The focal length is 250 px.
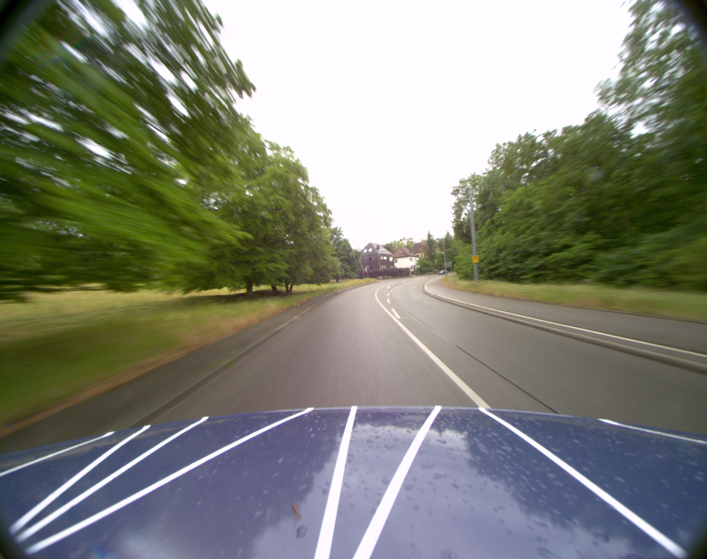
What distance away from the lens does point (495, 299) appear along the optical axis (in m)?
14.3

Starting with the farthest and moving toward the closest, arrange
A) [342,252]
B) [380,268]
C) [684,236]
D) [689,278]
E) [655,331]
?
[380,268], [342,252], [684,236], [689,278], [655,331]

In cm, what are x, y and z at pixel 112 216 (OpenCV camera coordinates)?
(-328, -89, 336)

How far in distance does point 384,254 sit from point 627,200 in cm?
6493

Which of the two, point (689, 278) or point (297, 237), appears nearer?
point (689, 278)

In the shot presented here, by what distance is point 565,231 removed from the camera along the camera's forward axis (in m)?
16.9

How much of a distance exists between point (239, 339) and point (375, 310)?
726 cm

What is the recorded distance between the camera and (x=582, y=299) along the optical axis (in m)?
9.51

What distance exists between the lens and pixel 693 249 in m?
9.33

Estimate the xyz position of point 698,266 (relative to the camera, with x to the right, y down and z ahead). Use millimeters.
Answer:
(12258, -549, 8845)

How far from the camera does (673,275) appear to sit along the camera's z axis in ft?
31.4

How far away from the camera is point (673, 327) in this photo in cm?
615

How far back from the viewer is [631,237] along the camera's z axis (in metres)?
14.5

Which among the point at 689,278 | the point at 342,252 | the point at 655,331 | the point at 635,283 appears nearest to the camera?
the point at 655,331

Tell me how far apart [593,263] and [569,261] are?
102 inches

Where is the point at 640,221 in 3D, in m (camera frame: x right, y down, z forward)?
(19.04, -4.06, 16.54)

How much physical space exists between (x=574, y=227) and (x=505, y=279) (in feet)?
19.3

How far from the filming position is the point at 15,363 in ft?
16.0

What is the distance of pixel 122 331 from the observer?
6990 millimetres

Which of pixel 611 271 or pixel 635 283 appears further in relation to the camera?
pixel 611 271

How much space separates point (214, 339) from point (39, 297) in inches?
227

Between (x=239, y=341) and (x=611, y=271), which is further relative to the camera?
(x=611, y=271)

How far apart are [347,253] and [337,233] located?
5111mm
